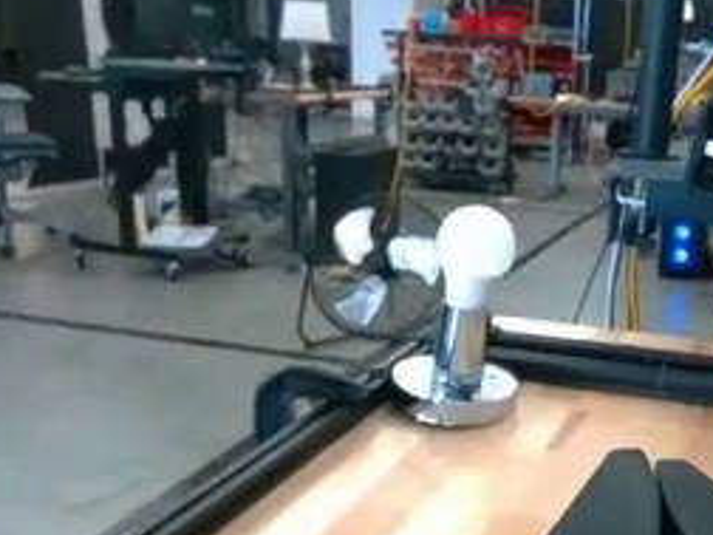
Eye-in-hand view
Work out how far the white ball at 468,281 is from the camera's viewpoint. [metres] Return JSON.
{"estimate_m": 0.67}
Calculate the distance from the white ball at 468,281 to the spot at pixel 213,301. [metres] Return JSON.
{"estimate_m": 3.42}
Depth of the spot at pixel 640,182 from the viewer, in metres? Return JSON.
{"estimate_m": 1.07}
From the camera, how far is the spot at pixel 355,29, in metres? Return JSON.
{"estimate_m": 5.10}
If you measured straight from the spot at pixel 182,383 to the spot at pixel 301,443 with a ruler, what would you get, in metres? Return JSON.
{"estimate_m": 2.55}
